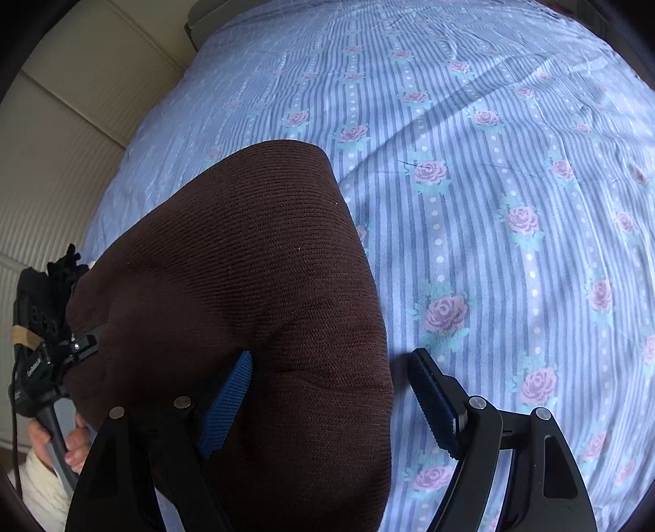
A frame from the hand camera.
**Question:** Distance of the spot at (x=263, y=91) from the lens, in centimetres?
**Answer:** around 24.1 cm

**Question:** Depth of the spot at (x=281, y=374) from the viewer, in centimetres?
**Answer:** around 10.3 cm

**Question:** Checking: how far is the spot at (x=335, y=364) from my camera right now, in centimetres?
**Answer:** around 9.6 cm

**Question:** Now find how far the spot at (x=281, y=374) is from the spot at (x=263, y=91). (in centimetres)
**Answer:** around 31.4 cm

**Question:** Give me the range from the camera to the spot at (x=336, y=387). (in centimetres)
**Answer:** around 9.5 cm

